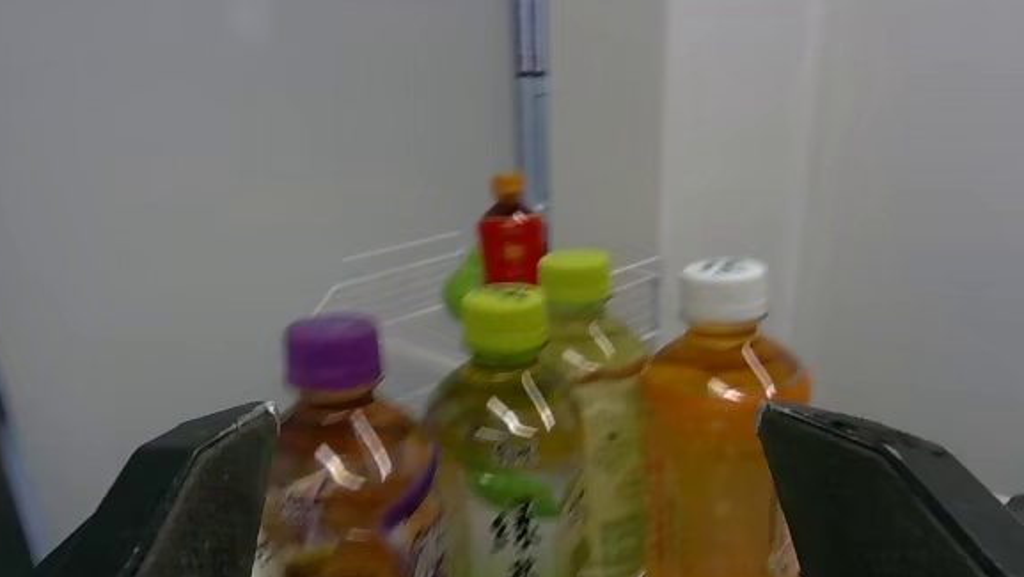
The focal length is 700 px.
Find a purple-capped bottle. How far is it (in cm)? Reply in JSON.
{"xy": [352, 515], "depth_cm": 20.4}
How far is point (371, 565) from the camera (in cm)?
21.0
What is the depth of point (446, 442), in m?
0.25
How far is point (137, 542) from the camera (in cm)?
6.4
